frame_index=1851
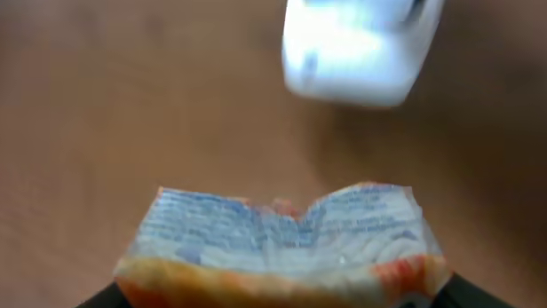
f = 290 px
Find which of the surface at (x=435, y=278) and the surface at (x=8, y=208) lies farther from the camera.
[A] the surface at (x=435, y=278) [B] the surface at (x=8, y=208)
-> B
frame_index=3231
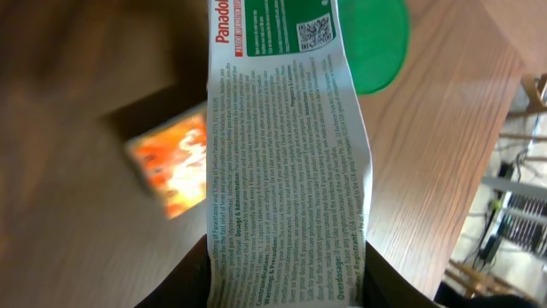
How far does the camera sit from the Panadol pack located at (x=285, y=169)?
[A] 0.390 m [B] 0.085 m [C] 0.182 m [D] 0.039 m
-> B
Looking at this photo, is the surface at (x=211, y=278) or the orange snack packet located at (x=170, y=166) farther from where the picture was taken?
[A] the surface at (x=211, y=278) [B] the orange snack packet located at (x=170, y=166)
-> B
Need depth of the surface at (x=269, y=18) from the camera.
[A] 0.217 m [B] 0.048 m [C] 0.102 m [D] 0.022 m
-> C
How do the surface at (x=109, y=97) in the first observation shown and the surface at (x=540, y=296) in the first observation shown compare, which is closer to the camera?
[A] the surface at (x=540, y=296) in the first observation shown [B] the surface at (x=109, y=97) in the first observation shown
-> A
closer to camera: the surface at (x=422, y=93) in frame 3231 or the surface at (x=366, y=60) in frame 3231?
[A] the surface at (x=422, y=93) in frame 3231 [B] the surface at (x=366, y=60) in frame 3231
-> B
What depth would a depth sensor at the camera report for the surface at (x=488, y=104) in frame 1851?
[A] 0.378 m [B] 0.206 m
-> B
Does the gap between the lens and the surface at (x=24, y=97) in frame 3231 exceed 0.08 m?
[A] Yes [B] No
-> A
